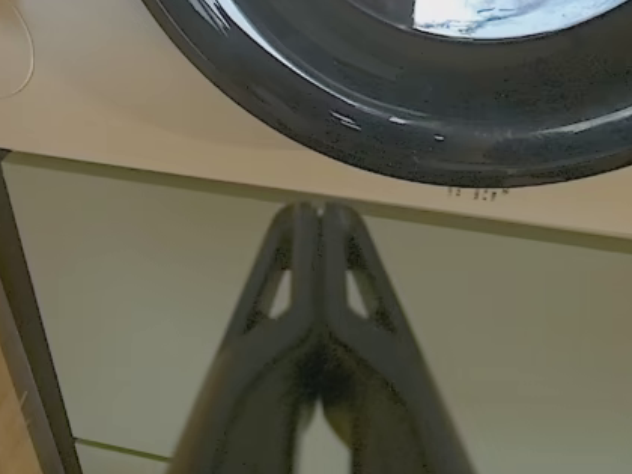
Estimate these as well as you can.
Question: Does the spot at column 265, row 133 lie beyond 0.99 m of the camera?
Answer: No.

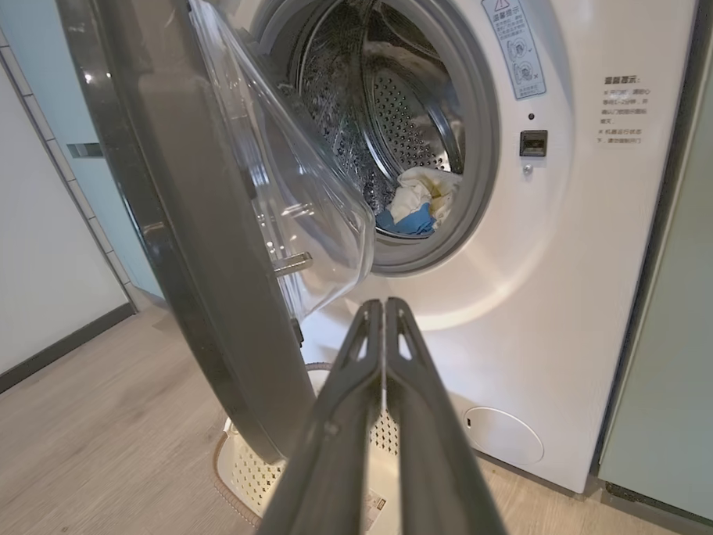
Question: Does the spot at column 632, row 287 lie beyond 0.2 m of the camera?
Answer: Yes.

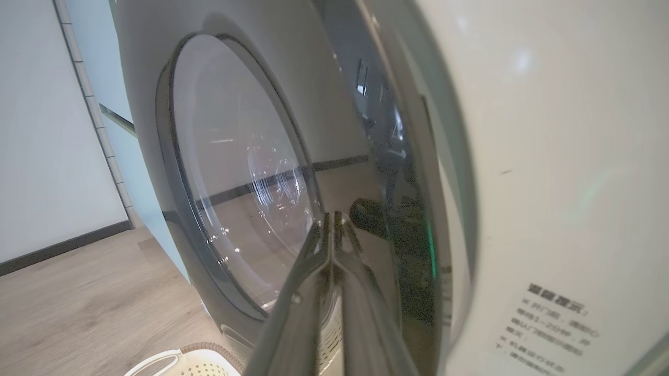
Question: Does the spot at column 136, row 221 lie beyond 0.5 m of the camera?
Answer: Yes.

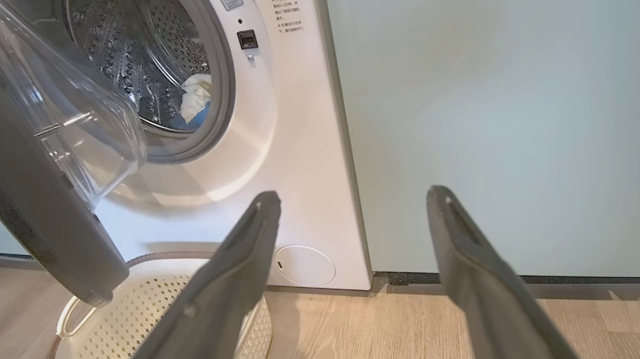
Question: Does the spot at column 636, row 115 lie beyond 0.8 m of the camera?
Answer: No.

